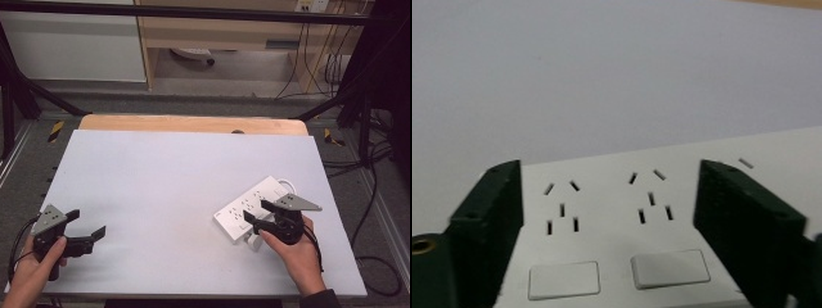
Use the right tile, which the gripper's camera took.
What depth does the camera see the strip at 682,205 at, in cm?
That's 15.2 centimeters.
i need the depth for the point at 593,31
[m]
Its depth is about 0.333 meters.
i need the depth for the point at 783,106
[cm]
23.3 centimeters or so.
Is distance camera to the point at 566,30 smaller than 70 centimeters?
Yep.
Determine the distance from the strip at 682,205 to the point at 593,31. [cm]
24.3 centimeters
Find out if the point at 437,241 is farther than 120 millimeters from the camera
Nope.
